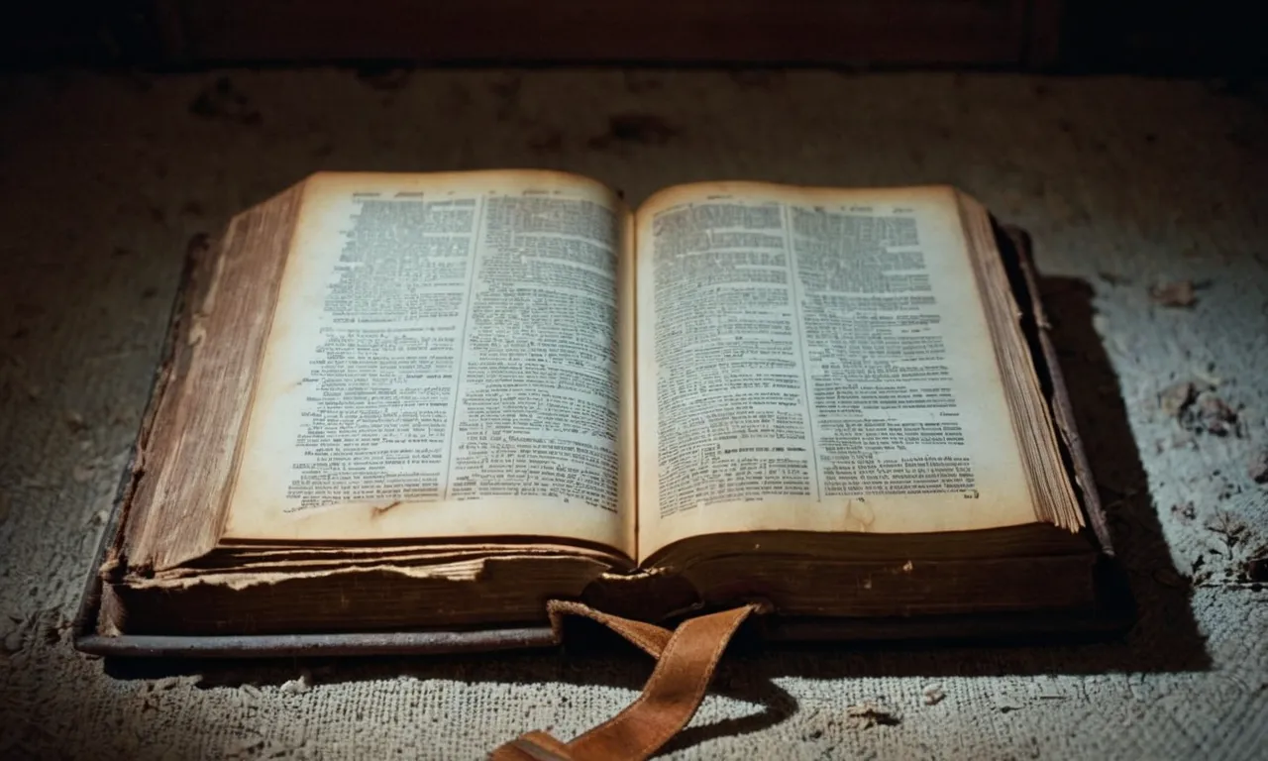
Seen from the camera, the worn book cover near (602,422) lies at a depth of 68.9 cm.
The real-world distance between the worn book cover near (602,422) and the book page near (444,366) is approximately 6.4 cm.
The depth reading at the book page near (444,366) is 70.1 cm.
